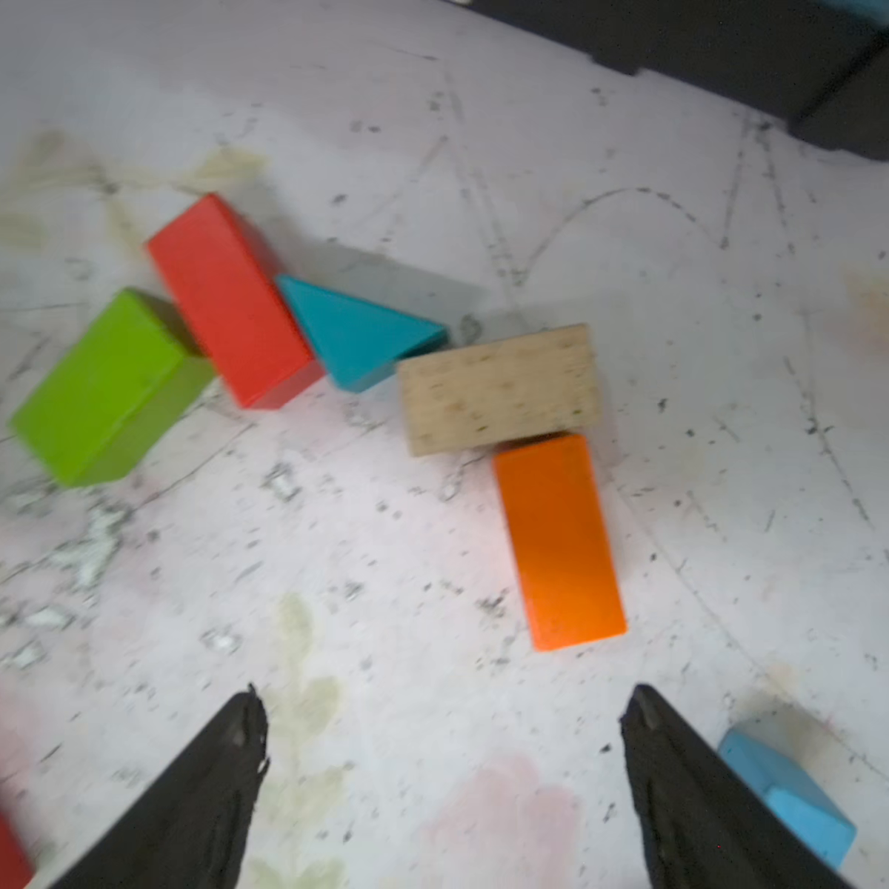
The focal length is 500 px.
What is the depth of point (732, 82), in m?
0.160
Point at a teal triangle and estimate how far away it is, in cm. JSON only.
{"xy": [362, 335], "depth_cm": 15.6}
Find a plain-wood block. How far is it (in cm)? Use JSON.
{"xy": [505, 390], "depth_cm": 15.4}
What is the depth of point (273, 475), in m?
0.190
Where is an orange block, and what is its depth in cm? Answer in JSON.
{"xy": [544, 473], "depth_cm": 15.4}
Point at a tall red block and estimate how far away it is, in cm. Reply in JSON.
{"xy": [218, 267], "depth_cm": 15.8}
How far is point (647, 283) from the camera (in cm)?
17.8
